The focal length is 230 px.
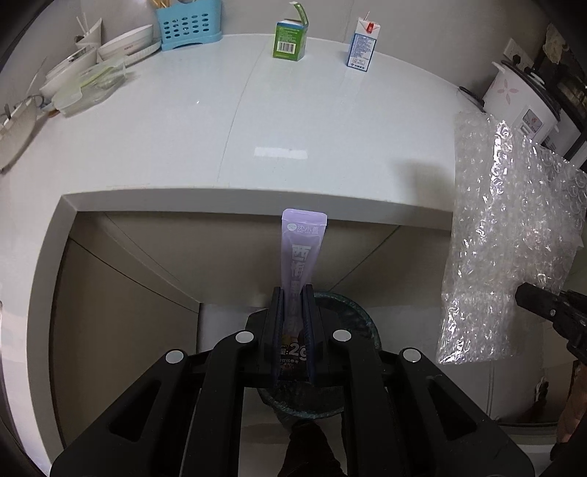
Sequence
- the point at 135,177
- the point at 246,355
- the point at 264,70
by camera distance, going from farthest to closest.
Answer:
the point at 264,70 > the point at 135,177 > the point at 246,355

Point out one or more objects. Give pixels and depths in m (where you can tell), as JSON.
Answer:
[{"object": "white desk", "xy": [330, 121], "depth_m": 0.223}, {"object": "blue utensil caddy", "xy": [189, 22]}]

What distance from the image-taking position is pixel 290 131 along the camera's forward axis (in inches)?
8.19

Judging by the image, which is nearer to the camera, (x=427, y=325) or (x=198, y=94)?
(x=198, y=94)

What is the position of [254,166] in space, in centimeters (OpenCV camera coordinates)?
(-3.1, -6.2, 18.2)

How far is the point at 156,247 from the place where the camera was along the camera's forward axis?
321 mm

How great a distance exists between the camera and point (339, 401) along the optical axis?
395 millimetres

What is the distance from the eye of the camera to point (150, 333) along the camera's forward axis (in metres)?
0.42

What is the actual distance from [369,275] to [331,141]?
31.9 cm

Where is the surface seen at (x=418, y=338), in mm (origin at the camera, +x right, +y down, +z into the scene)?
(611, 473, 889)

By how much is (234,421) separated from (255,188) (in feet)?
0.52

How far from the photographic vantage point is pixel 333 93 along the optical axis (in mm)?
257

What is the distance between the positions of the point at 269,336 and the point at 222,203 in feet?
0.45

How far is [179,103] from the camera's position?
22.1 cm

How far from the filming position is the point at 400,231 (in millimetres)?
271

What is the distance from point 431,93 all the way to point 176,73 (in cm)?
51.1

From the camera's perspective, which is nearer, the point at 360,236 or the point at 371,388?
the point at 371,388

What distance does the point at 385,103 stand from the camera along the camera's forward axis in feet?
0.88
